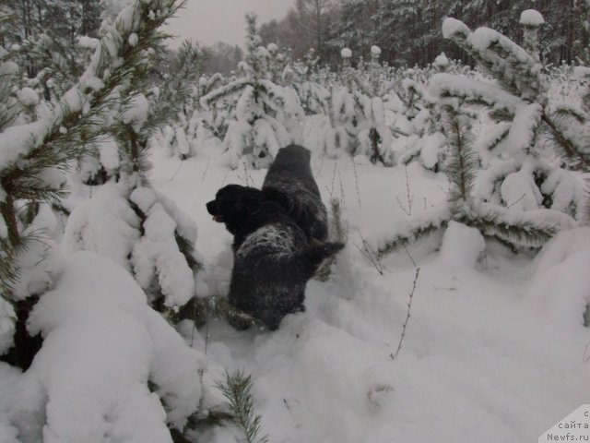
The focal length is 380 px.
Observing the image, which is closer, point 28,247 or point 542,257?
point 28,247

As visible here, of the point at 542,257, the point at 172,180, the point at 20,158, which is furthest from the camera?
the point at 172,180

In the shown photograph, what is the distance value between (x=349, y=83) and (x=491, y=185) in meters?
4.75

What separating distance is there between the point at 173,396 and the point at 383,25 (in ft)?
114

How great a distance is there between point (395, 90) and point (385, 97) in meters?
1.03

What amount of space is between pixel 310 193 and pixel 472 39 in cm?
190

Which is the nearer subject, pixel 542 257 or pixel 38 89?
pixel 542 257

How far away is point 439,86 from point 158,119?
1869 millimetres

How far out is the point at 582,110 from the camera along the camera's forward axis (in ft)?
9.34

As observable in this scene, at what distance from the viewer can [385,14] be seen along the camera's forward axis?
103 feet

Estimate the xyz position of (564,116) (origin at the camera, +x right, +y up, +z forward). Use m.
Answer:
(1.82, 0.71, 2.59)

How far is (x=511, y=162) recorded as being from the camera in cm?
318

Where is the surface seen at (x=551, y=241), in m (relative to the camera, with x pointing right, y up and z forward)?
(1.71, -0.13, 2.56)

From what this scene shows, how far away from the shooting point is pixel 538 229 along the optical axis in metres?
2.59

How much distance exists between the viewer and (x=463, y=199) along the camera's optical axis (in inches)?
114

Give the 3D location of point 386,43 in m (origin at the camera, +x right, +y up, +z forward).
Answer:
(7.80, 15.09, 32.66)

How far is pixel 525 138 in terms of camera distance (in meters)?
2.49

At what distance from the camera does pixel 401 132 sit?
849 centimetres

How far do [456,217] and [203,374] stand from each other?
7.05ft

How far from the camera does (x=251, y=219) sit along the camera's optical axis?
3086 mm

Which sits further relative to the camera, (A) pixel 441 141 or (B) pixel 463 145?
(A) pixel 441 141

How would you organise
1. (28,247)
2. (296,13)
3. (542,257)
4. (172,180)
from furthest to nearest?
(296,13) → (172,180) → (542,257) → (28,247)

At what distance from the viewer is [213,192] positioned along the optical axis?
18.7 ft
